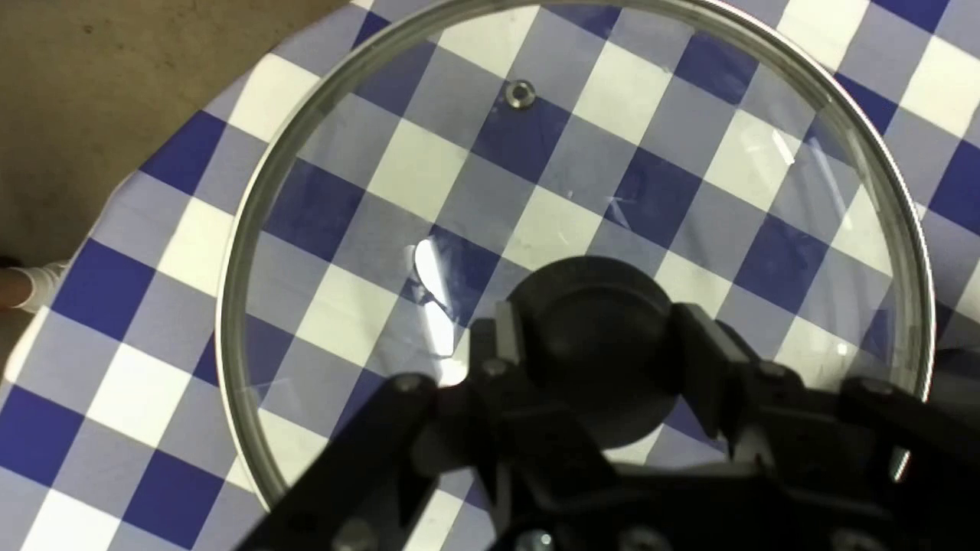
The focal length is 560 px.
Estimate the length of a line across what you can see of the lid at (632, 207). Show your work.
Physical size ≈ 23.7 cm
Endpoints: (224, 274), (893, 165)
Size in the image = √((893 − 224)² + (274 − 165)²) = 678 px
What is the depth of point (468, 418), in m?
0.117
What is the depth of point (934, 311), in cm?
19.5
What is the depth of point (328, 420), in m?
0.303
